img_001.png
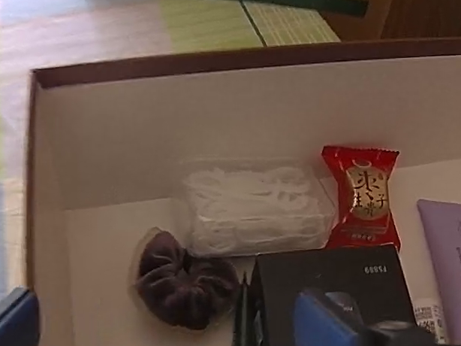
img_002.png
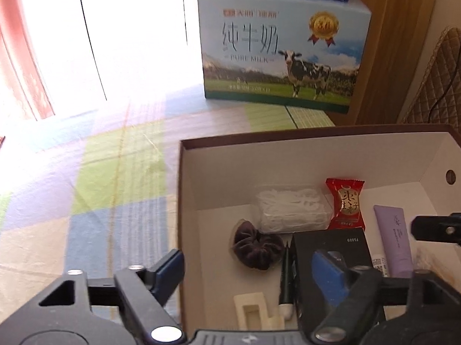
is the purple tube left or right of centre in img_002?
right
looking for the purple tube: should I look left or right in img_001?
right
